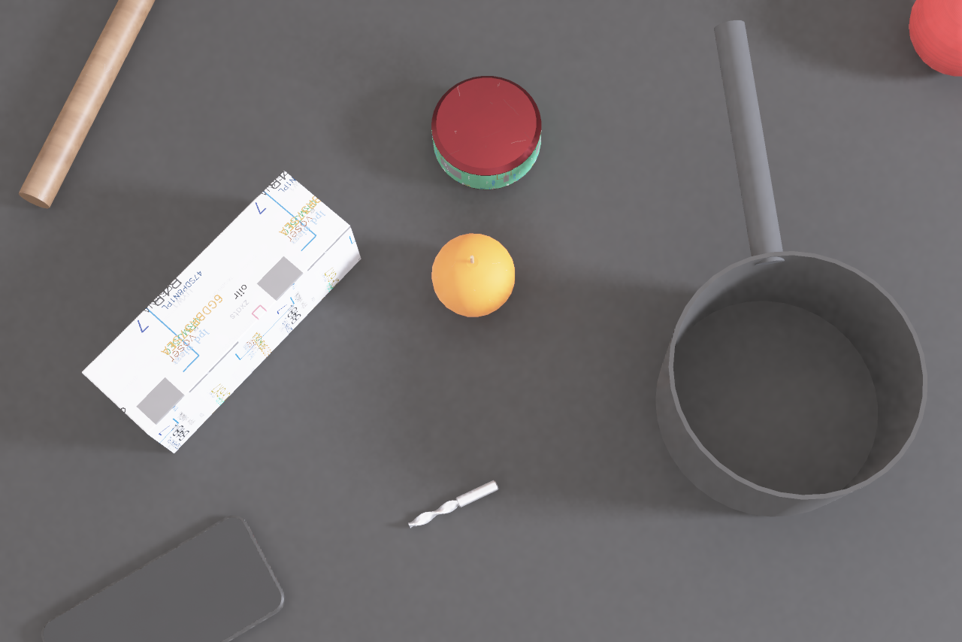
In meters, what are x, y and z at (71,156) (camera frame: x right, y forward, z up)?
(-0.322, 0.933, 0.129)

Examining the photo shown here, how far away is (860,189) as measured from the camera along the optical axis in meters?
0.927

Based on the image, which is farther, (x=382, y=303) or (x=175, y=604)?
(x=382, y=303)

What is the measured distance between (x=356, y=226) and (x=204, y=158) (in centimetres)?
13.7

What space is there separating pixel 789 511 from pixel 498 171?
0.327 metres

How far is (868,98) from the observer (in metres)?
0.951

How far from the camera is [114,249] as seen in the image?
0.926 m

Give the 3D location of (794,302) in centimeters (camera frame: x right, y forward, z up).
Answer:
(23.4, 89.0, 1.4)

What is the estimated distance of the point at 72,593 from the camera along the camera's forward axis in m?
0.847

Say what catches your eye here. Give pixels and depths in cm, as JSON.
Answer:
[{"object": "box", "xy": [225, 312], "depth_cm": 83.5}, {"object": "can", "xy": [486, 132], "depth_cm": 91.0}]

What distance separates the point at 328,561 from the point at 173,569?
0.110 metres

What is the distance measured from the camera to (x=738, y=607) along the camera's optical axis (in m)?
0.835

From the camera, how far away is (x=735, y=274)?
826mm

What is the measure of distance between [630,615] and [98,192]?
1.711 ft

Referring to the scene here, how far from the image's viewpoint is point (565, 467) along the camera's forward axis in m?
0.867

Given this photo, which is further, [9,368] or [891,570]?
[9,368]

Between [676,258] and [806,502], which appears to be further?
[676,258]

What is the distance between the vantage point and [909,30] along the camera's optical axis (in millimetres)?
939
